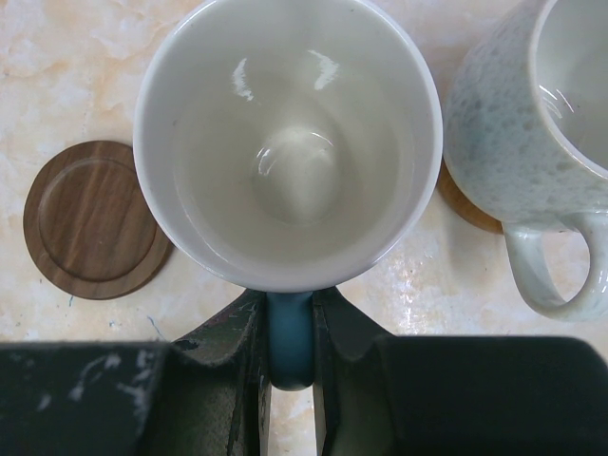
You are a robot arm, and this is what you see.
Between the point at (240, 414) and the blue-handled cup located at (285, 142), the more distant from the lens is the blue-handled cup located at (285, 142).
